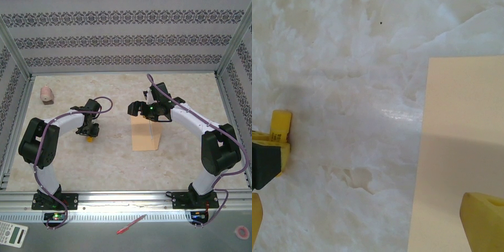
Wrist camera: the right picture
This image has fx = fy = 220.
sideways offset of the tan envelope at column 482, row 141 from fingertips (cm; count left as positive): -9.8
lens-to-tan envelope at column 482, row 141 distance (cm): 17.3
